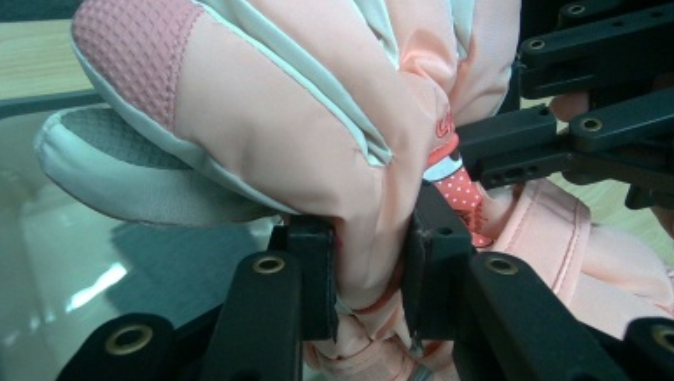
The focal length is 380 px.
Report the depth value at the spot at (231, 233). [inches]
~12 in
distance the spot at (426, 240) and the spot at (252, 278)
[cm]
~3 cm
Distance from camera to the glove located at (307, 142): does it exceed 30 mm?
yes
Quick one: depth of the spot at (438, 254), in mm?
~75 mm
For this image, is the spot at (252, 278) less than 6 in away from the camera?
yes
